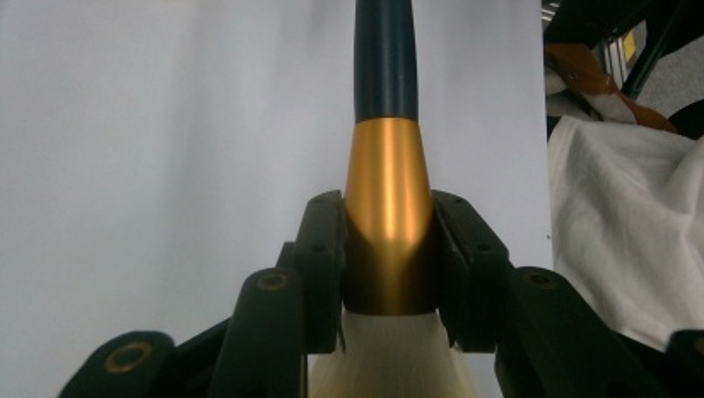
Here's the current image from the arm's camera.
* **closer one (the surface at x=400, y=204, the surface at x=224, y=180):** surface at x=400, y=204
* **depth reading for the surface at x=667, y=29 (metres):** 1.270
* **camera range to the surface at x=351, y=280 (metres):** 0.080
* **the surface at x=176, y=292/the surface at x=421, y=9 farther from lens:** surface at x=421, y=9
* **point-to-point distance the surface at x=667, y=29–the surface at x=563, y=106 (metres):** 1.260
